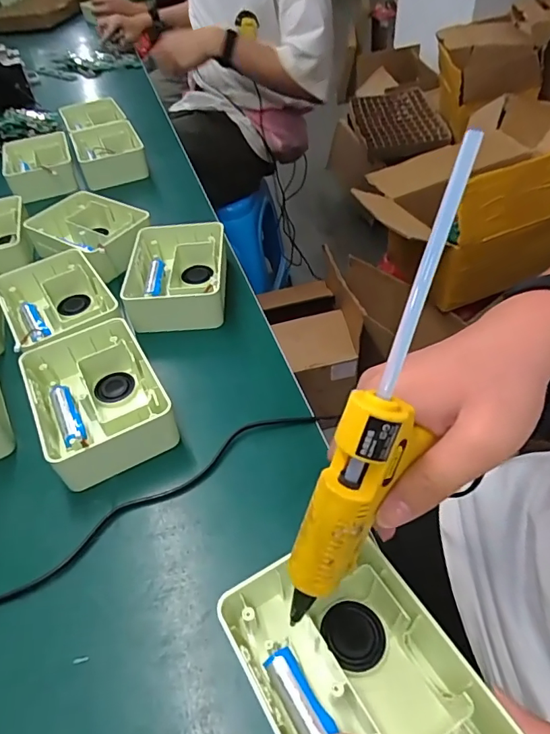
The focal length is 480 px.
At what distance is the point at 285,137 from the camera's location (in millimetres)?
1167

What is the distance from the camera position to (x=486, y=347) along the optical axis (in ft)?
0.94

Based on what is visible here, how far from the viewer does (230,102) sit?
114.6 centimetres

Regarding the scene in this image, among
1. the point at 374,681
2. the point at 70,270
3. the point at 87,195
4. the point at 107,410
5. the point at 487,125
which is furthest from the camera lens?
the point at 487,125

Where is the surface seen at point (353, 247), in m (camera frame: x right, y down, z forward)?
(0.307, -0.476, 1.927)

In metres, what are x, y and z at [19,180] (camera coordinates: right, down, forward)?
(-0.400, -0.291, 0.719)

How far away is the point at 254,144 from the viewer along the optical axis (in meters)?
1.20

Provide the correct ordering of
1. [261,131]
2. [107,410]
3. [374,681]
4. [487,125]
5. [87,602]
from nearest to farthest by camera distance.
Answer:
[374,681] < [87,602] < [107,410] < [261,131] < [487,125]

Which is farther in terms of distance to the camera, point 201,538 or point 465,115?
point 465,115

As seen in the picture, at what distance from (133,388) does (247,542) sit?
0.611ft

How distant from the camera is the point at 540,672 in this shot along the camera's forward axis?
0.33 metres

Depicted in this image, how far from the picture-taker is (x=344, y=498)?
9.53 inches

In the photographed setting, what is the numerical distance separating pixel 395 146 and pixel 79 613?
1751 millimetres

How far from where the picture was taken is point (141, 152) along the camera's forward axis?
2.477ft

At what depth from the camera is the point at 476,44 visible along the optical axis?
148.4 cm

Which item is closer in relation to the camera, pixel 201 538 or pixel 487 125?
pixel 201 538

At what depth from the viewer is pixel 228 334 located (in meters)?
0.52

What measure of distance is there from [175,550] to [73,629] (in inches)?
3.28

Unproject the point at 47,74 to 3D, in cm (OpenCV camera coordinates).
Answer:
(-60.3, -77.0, 122.3)

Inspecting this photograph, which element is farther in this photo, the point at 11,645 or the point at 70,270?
the point at 70,270

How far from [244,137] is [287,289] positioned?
0.39 m

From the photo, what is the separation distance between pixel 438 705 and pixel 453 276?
2.675 feet

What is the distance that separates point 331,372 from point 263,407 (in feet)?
2.32
